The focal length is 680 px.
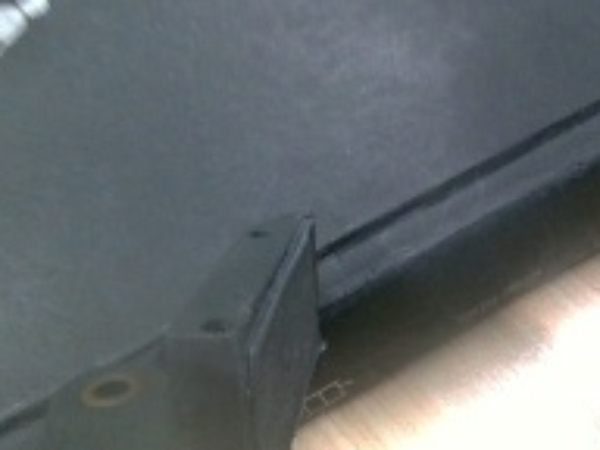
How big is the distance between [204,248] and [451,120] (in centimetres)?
4.5

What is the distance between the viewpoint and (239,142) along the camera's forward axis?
0.390 feet

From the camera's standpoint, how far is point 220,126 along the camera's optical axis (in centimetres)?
12.1

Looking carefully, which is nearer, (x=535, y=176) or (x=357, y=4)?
(x=535, y=176)

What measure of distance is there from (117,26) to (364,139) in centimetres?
5.8

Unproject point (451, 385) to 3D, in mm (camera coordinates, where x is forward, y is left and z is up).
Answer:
(132, -30, -32)

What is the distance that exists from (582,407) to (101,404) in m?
0.092

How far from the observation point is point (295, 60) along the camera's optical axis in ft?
0.416

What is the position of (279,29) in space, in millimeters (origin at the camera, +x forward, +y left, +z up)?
(132, 3, 37)

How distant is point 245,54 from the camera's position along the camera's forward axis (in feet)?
0.426

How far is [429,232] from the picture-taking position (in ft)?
0.330

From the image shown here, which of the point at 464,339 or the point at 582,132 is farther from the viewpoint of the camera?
the point at 464,339

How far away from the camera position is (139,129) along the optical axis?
0.409 feet

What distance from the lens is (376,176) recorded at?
109mm

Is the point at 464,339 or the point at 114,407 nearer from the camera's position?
the point at 114,407

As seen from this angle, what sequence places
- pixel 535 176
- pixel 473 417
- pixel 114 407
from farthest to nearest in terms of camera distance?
pixel 473 417, pixel 535 176, pixel 114 407

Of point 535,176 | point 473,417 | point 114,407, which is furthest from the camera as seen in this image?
point 473,417

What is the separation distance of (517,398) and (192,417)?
7.9cm

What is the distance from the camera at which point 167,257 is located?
0.358ft

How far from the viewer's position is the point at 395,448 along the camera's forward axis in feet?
0.424

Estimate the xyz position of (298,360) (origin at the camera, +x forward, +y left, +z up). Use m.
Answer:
(0.086, 0.000, -0.017)
